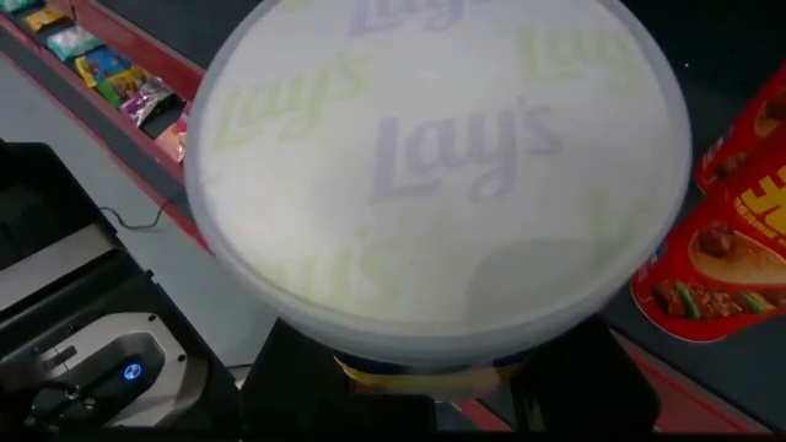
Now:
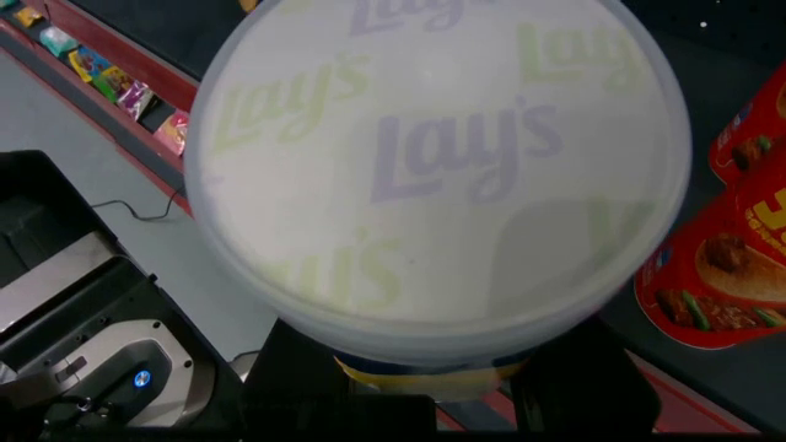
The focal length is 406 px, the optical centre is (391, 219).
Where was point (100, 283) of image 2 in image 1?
[96, 274]
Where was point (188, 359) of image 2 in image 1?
[182, 353]
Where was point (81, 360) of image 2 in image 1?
[71, 349]
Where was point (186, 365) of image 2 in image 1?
[179, 359]
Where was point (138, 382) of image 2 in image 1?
[128, 375]
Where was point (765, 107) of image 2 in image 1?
[746, 127]
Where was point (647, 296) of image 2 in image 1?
[643, 290]
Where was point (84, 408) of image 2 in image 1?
[72, 396]
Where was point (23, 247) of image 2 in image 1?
[20, 235]
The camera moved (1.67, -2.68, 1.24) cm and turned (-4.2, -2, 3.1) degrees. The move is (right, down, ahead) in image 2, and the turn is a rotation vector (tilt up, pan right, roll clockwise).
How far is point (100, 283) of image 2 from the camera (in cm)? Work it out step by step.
In image 1: (96, 274)
Lens distortion: small
Corrected for the turn = (96, 274) rotated by (4.2, 2, -3.1) degrees = (122, 258)
Parallax in y = 258 - 283 = -25 px
Pixels from centre = 258 - 219 = 39 px
Depth = (focal length * move down - pixels from centre * move ahead) / parallax = (406 * (-2.68) - 39 * 1.24) / (-25) = (-1088.08 - 48.36) / (-25) = -1136.44 / (-25) = 45.5 cm
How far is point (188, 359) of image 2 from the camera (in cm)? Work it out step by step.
In image 1: (182, 353)
Lens distortion: small
Corrected for the turn = (182, 353) rotated by (4.2, 2, -3.1) degrees = (210, 329)
Parallax in y = 329 - 359 = -30 px
Pixels from centre = 329 - 219 = 110 px
Depth = (focal length * move down - pixels from centre * move ahead) / parallax = (406 * (-2.68) - 110 * 1.24) / (-30) = (-1088.08 - 136.4) / (-30) = -1224.48 / (-30) = 40.8 cm
